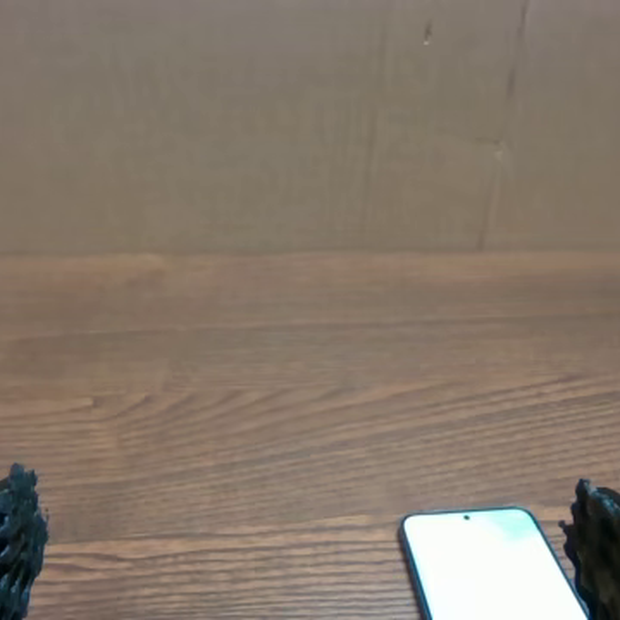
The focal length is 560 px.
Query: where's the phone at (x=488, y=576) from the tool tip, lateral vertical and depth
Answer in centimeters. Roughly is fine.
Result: 9 cm to the right, 16 cm down, 12 cm forward
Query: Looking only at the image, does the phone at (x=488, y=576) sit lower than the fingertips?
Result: yes
